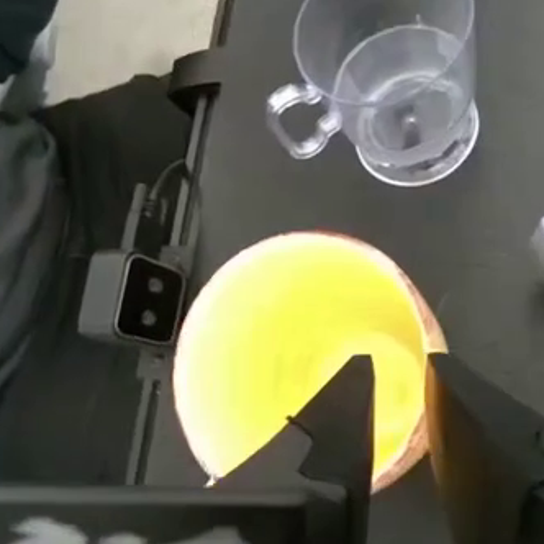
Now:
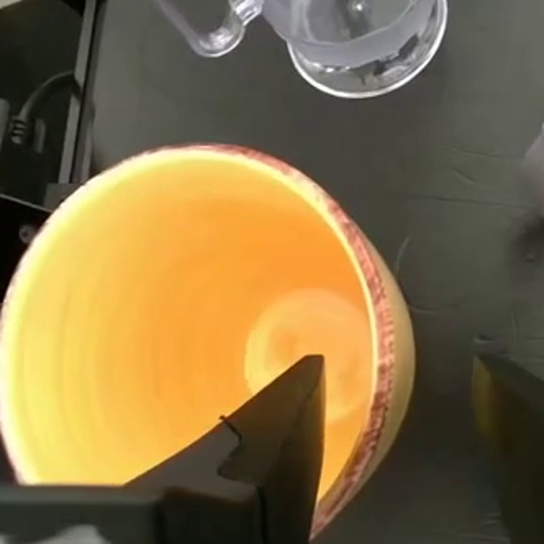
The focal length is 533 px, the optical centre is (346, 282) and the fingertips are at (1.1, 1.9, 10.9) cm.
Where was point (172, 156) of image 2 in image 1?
[288, 240]
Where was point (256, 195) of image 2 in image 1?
[350, 265]
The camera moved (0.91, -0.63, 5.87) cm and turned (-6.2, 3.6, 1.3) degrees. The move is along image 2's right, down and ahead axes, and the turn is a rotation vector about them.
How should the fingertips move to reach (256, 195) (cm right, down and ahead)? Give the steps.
Match in image 1: (350, 265)
Lens distortion: small
With the camera's turn undone = (350, 265) rotated by (6.2, -3.6, -1.3) degrees = (315, 207)
Disparity in x = 315 − 256 = 59 px
Pixels from centre = 315 − 346 = -31 px
Depth = (focal length × move right − pixels from centre × move ahead) ÷ disparity = (533 × 0.91 − (-31) × 5.87) ÷ 59 = (485.03 − (-181.97)) ÷ 59 = 667 ÷ 59 = 11.3 cm
Right of the camera = (x − centre x) × depth ÷ focal length = (256 − 346) × 11.3 ÷ 533 = -1.9 cm
Down from the camera = (y − centre y) × depth ÷ focal length = (195 − 282) × 11.3 ÷ 533 = -1.8 cm
From the fingertips = (right, down, depth) − fingertips = (-1.9, -1.8, 11.3) − (1.1, 1.9, 10.9) = (-3.0, -3.7, 0.4) cm
Would closing now pinch that exact spot? no
